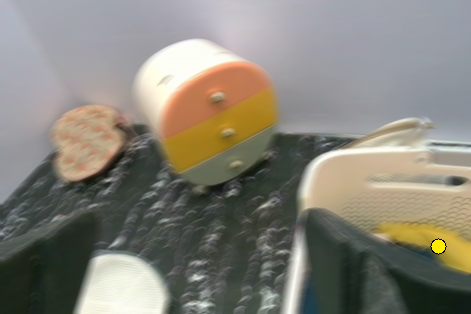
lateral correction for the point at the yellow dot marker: right
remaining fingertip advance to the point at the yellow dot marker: 5.3 inches
